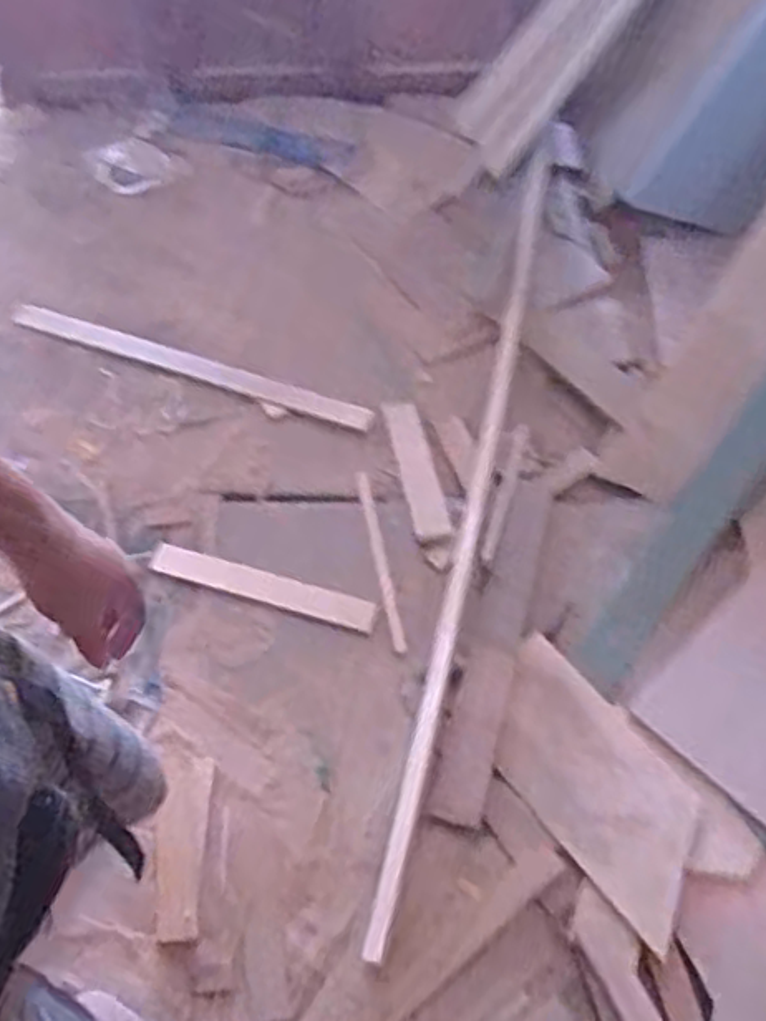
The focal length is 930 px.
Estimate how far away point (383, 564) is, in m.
1.539
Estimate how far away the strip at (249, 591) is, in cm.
152.4
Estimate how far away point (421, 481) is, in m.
1.639
